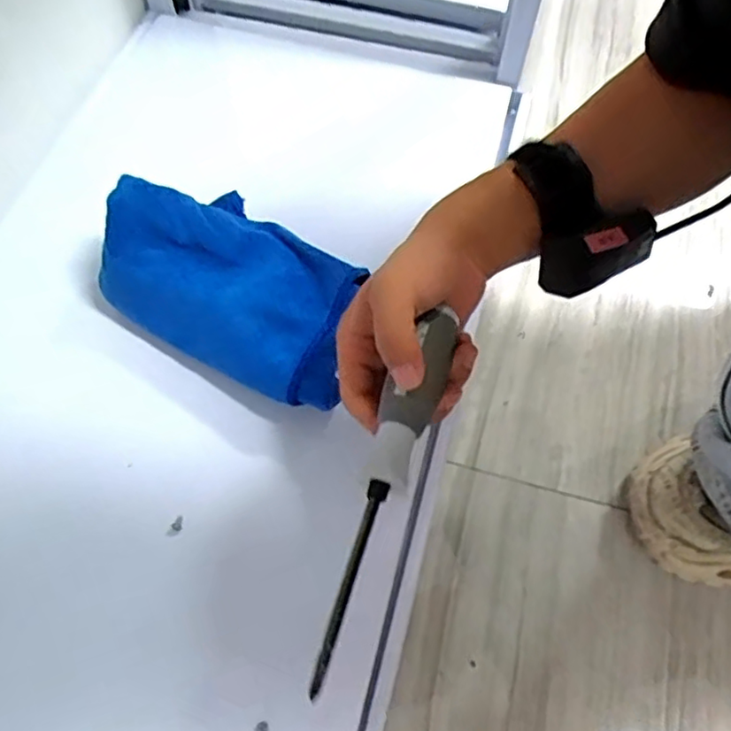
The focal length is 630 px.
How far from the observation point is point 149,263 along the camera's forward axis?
0.446m

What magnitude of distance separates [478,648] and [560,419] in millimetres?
221

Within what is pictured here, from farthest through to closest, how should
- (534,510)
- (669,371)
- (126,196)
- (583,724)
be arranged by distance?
(669,371) → (534,510) → (583,724) → (126,196)

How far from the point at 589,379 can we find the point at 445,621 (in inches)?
10.70

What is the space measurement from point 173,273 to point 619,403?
430 mm

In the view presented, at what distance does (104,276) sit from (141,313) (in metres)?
0.039

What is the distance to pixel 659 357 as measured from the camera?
0.630 m

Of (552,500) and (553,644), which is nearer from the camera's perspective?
(553,644)

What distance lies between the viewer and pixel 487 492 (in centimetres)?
56.6

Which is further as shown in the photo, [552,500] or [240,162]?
[240,162]

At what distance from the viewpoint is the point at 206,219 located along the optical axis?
0.451 m

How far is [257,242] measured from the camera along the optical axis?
45.4 centimetres

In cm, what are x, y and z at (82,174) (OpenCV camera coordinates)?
(-27.0, -18.2, 60.0)

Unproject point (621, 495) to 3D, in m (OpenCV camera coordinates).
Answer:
(0.231, 0.117, 0.566)

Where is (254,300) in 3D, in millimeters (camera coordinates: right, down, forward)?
(-76, -45, 431)

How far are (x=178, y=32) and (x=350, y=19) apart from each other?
18.5 cm

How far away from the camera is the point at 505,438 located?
59.1cm

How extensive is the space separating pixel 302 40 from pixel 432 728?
26.31 inches

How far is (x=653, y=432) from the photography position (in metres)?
0.597

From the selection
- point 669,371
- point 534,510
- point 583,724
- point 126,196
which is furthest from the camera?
point 669,371

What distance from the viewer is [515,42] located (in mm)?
595

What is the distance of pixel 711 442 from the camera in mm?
322
